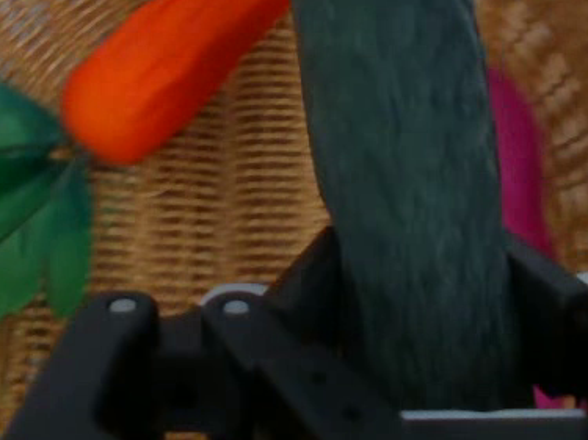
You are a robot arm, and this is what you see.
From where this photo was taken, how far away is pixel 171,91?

32.6 centimetres

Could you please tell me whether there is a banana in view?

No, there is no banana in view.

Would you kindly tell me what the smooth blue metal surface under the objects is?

It's woven and tan, not blue metal.

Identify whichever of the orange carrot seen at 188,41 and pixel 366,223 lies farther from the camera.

the orange carrot seen at 188,41

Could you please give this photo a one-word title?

Harvest

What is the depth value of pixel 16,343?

32.9 centimetres

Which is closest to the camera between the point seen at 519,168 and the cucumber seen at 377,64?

the cucumber

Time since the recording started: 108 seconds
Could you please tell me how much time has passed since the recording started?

108 seconds

